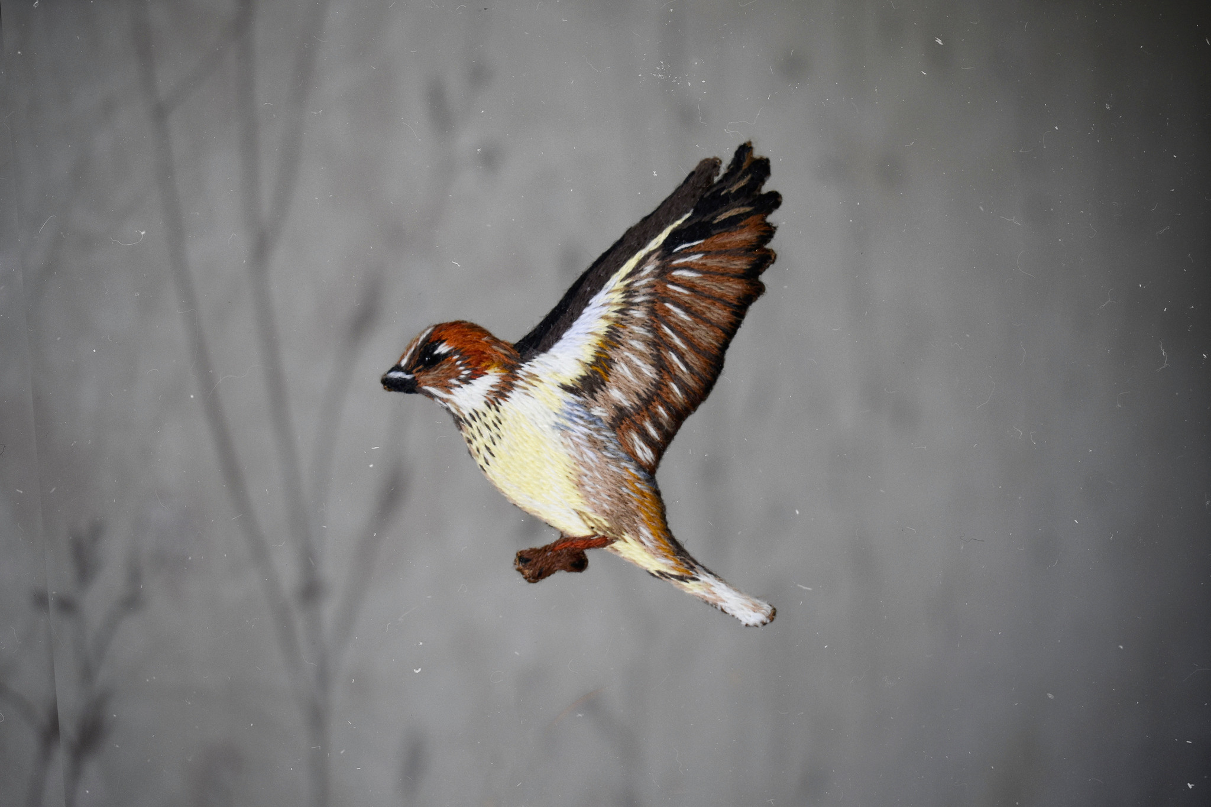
Q1. Estimate how far from the lens the surface at (531, 589) is. Report lengths in cm.
A1. ~14.0cm

Q2. Work out how far the embroidered bird brooch is from the camera's viewpoint. Report lengths in cm.
A2. ~13.1cm

Q3. please estimate depth for the surface at (323, 279)
Report lengths in cm.
A3. ~13.5cm

Q4. Distance from the embroidered bird brooch at (612, 379) to the surface at (323, 279) in cm?
A4. ~5.2cm

Q5. What's the depth of the surface at (698, 125) in this frame in cm?
A5. ~14.1cm

